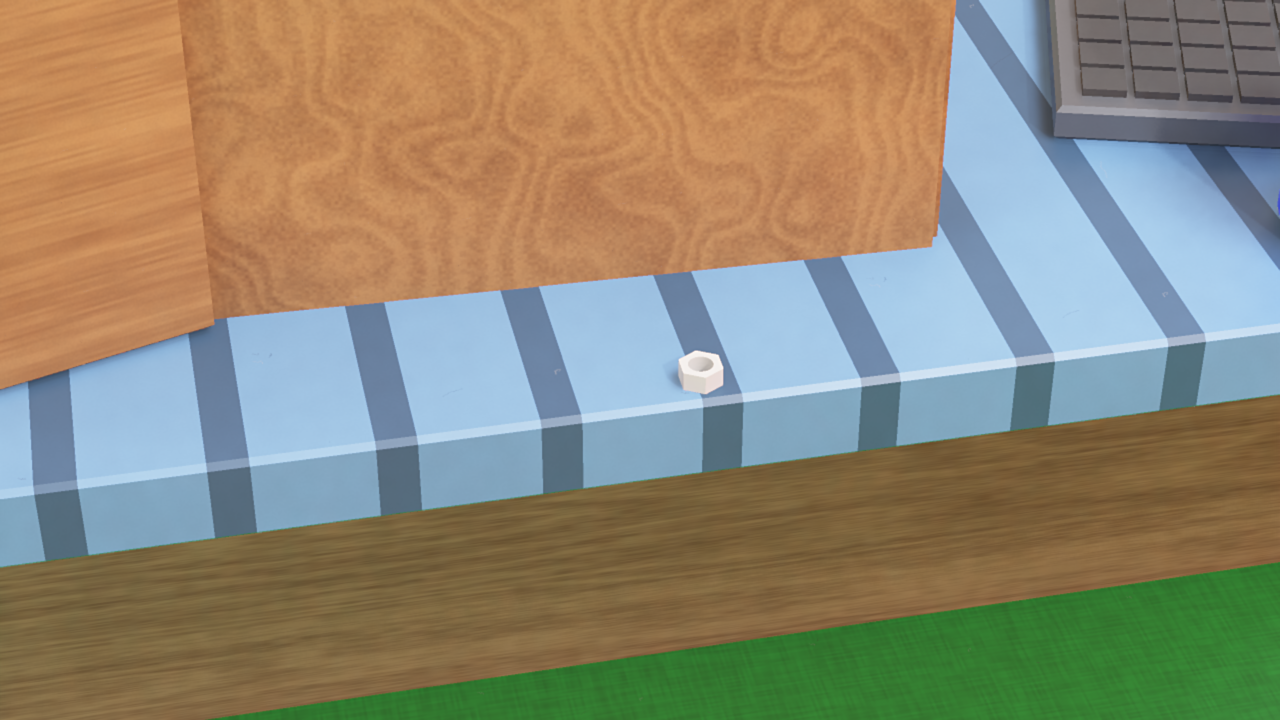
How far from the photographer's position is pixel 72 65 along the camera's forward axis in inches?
30.93

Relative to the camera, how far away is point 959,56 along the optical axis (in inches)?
39.87

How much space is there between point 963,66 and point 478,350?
256 mm

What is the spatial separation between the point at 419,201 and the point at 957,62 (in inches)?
9.98

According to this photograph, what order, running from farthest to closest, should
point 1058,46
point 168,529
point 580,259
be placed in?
point 1058,46
point 580,259
point 168,529

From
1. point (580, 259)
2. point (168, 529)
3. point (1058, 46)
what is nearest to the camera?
point (168, 529)

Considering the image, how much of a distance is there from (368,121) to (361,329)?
0.072m

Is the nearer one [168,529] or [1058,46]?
[168,529]

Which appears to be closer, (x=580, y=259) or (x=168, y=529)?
(x=168, y=529)

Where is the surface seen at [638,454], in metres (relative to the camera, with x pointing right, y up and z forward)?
(0.000, -0.030, 0.839)

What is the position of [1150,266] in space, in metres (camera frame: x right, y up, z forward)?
(0.173, 0.032, 0.895)

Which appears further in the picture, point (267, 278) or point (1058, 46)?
point (1058, 46)

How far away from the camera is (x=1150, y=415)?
6.568 ft

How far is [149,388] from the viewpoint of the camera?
838mm

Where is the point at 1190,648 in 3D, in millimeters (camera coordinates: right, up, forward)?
(426, -223, 2039)

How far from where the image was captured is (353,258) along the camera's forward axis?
86.5 cm

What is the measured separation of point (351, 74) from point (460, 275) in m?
0.086

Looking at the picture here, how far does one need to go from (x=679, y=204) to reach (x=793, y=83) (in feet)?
0.185

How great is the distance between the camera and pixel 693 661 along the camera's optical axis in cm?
202.7

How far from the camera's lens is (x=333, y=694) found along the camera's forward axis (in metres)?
1.987

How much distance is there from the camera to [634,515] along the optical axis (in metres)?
1.949

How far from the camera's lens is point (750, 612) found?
203.1cm

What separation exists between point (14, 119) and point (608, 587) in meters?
1.235
